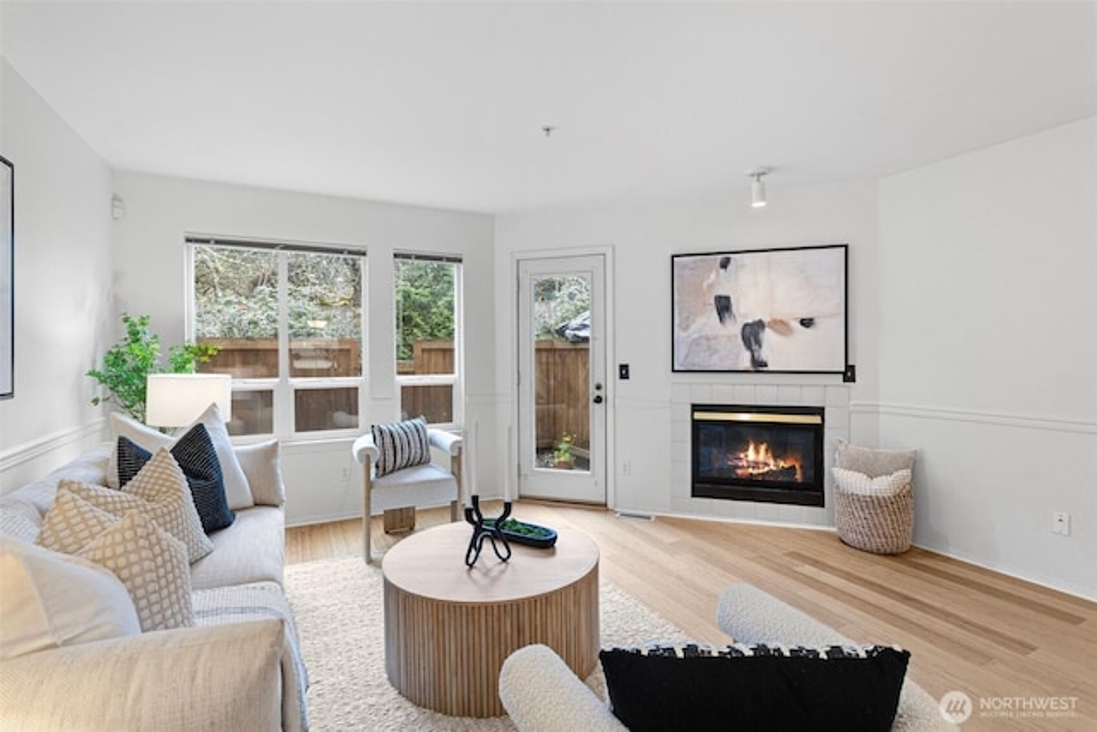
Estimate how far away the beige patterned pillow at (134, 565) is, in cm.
128.6
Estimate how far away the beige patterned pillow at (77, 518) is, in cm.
143.4
